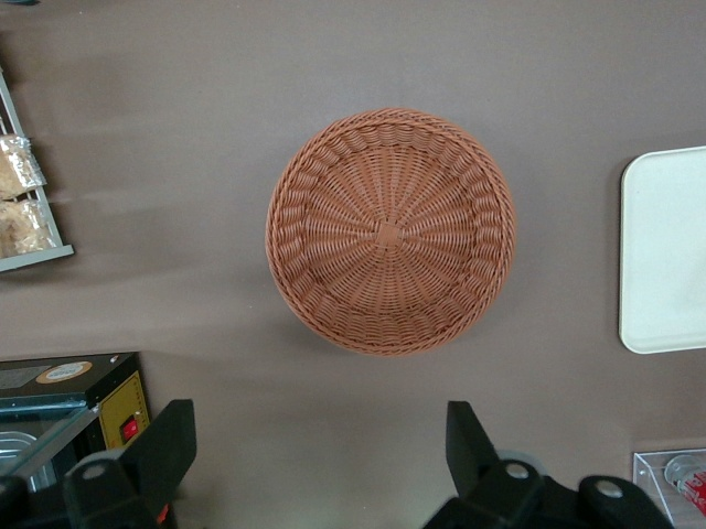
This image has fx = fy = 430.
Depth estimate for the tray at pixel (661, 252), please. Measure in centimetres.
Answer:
55 centimetres, roughly.
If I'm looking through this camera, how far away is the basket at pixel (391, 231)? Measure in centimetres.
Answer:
Looks like 54 centimetres.
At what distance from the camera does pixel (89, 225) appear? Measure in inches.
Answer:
22 inches.
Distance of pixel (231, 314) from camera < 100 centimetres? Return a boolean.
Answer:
True
